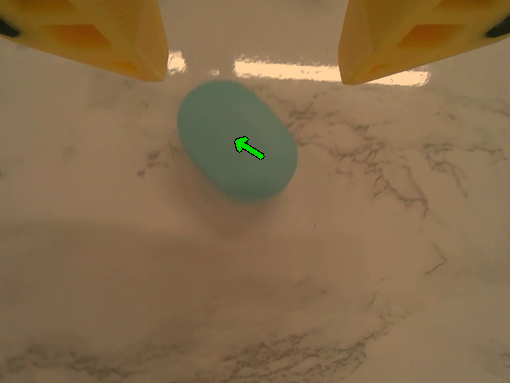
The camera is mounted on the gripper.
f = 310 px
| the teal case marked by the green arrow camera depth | 13.4 cm |
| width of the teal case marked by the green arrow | 4.1 cm |
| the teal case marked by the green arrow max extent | 5.9 cm |
